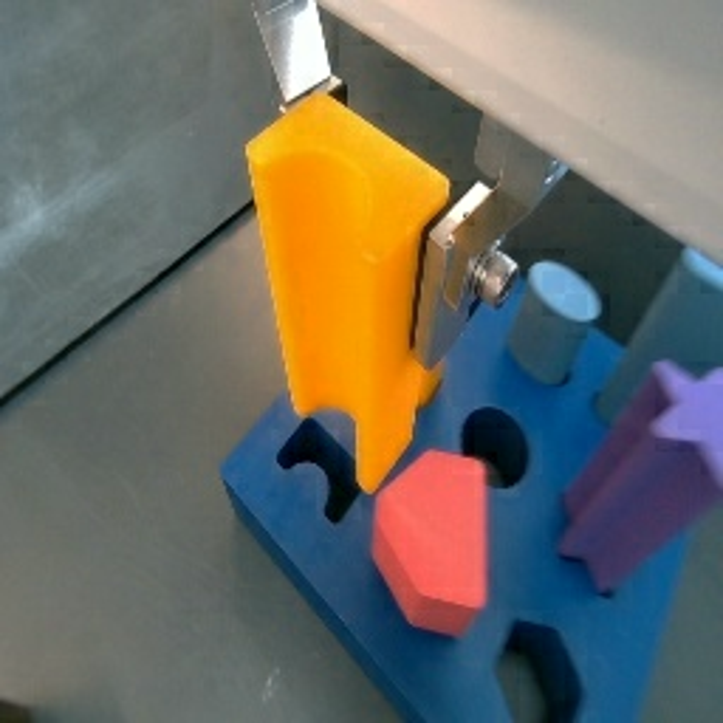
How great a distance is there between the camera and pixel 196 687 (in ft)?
0.841

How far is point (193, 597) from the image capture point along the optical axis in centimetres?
27.9

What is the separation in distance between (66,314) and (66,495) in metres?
0.116

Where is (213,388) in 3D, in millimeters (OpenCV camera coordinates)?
(-111, 16, 350)

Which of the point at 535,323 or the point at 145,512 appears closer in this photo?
the point at 535,323

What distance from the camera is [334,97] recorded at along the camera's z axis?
0.135m

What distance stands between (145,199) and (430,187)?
0.352 metres

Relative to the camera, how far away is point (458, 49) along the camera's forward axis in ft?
0.251

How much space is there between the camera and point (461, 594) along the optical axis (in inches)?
7.29

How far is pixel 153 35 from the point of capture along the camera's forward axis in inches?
15.82

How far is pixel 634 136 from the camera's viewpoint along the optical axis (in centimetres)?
6.2

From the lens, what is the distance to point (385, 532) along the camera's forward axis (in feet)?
0.648

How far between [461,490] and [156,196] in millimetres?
337

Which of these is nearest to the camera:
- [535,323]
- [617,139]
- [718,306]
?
[617,139]

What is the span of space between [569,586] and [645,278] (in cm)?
19.8

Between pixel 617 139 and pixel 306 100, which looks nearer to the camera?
pixel 617 139

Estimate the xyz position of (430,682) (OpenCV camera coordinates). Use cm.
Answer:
(3.8, 11.8, 21.5)

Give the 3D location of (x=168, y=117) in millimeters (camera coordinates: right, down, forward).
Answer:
(-171, -170, 405)

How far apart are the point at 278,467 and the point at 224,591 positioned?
75 mm

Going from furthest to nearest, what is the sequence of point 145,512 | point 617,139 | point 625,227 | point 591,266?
point 591,266 > point 625,227 > point 145,512 > point 617,139

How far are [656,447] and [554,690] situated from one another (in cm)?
13.1

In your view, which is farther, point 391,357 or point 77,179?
point 77,179

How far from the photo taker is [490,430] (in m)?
0.299
